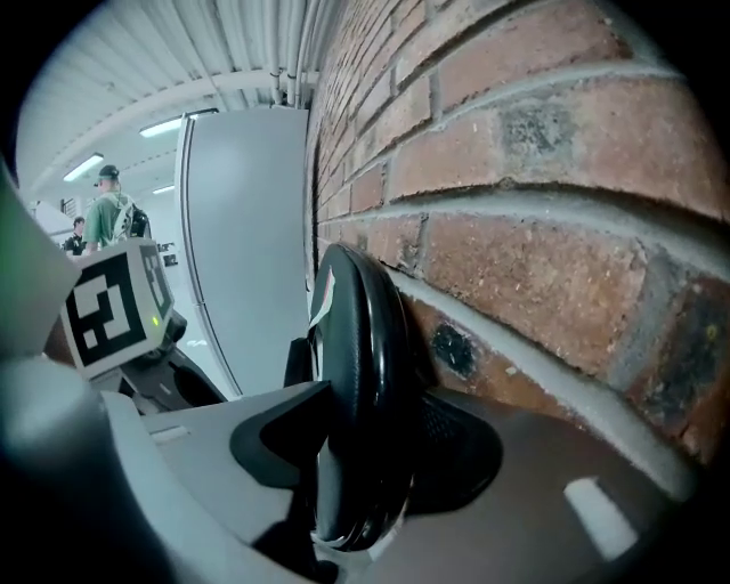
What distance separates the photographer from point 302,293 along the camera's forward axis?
772mm

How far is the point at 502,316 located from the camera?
0.213ft

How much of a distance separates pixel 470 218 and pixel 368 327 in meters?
0.08

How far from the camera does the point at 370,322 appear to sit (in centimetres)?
10.2

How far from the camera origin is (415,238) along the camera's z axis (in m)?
0.12

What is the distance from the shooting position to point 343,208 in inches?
11.50

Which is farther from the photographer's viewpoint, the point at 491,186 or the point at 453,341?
the point at 453,341

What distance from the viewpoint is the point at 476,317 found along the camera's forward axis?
79mm

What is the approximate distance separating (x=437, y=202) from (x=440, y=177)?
0.02m

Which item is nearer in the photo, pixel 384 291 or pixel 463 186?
pixel 463 186

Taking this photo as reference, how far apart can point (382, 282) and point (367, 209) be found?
12.7 cm

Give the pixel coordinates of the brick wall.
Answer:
(536,207)

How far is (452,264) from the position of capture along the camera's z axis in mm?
91

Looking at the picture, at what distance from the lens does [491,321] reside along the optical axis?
7.1cm

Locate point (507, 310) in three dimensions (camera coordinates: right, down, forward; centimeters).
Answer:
(6.1, 0.6, 6.3)

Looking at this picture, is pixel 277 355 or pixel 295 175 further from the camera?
pixel 277 355

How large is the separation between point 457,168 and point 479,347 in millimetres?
96

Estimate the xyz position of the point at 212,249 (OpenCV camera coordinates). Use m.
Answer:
(-0.620, -0.194, 0.550)
